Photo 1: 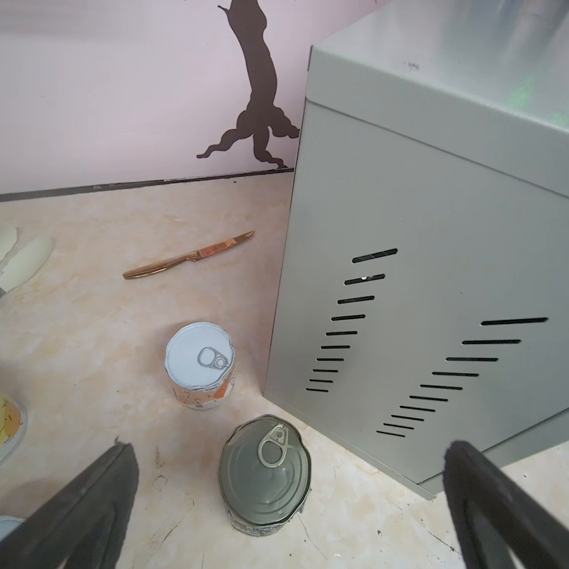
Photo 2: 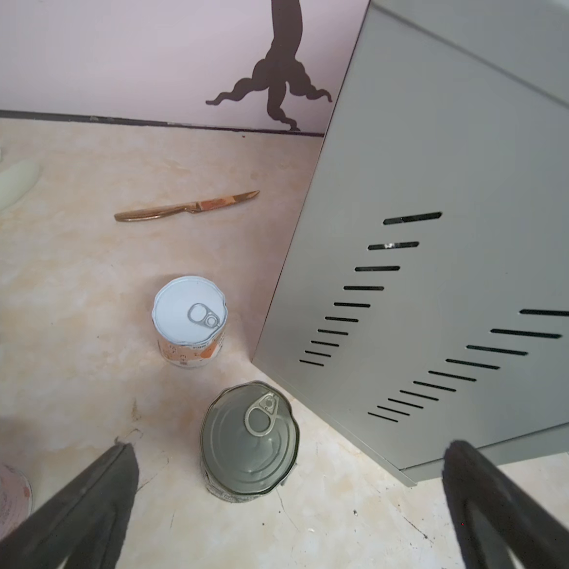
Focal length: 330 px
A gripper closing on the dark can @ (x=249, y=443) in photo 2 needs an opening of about 2.9in.
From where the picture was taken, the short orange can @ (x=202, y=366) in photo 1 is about 13.8in away.
